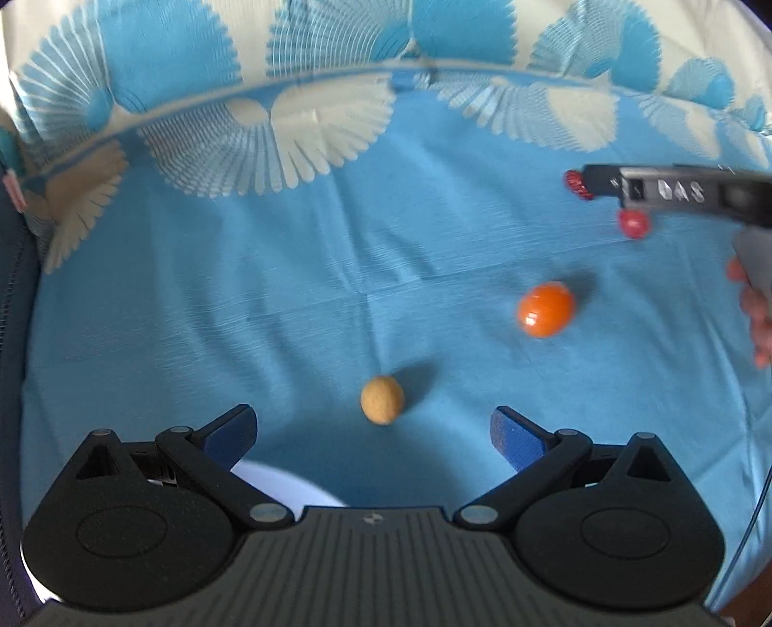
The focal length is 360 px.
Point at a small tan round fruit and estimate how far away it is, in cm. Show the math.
Position in the image: (381, 400)
Endpoints: (367, 382), (397, 417)
Apparent span = sqrt((397 - 367)^2 + (417 - 382)^2) = 46 px
Actual span ≈ 2.7 cm
Depth = focal length * actual span / apparent span = 360 * 2.7 / 46 = 21.1 cm
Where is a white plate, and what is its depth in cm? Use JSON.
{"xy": [284, 487], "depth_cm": 17.2}
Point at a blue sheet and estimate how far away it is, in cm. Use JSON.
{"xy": [193, 299], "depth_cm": 23.8}
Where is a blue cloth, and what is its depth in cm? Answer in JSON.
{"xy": [241, 299], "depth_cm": 23.8}
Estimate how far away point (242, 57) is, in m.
0.25
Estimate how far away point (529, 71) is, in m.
0.33
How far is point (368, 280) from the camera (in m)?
0.24
